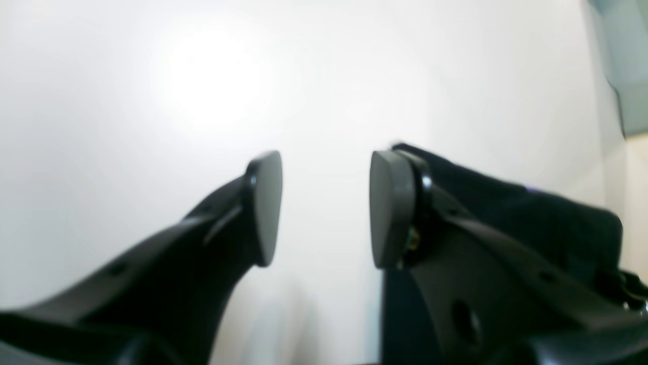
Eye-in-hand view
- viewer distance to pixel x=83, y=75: 18.7 cm
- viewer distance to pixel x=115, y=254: 18.0 cm
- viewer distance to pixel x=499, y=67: 39.1 cm
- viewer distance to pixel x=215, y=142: 21.6 cm
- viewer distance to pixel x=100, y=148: 18.5 cm
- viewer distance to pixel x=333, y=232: 24.9 cm
